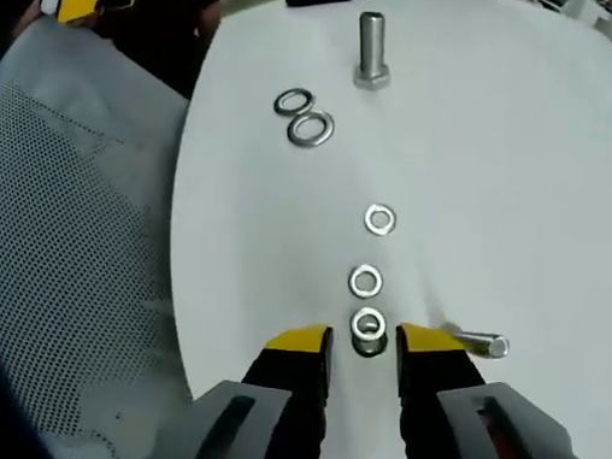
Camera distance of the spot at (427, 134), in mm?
163
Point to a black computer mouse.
No black computer mouse in this image.
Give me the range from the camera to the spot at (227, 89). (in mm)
232
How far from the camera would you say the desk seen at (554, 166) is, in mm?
129
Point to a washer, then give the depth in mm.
(369, 324), 131 millimetres
